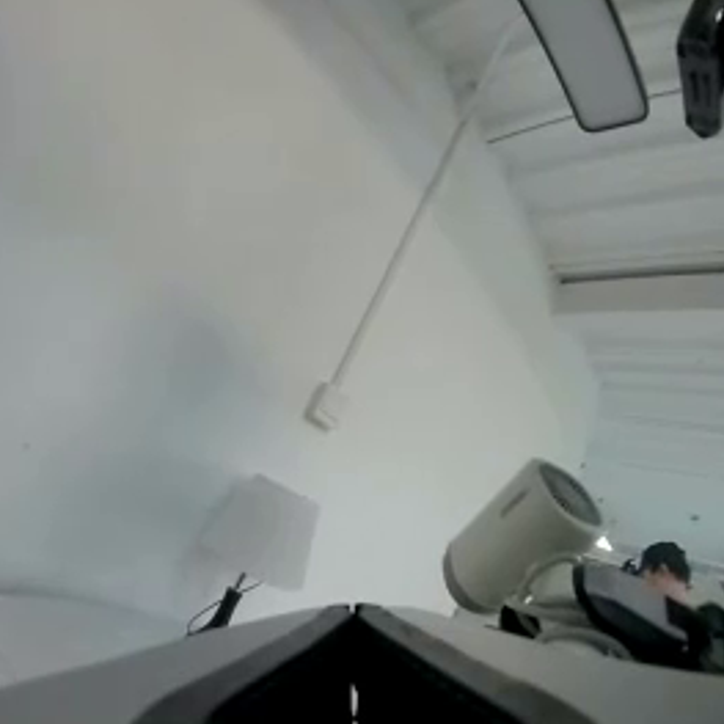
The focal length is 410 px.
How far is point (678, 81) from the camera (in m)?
0.920
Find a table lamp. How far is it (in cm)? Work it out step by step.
Position in the image: (260, 532)
Opposite edges: (201, 543), (306, 566)
Size in the image = sqrt((306 - 201)^2 + (566 - 543)^2) = 107 px
Actual size ≈ 20.2 cm
Distance = focal length * actual size / size in the image = 410 * 20.2 / 107 = 77.4 cm
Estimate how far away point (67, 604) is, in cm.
61.9
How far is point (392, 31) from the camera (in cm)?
111.9
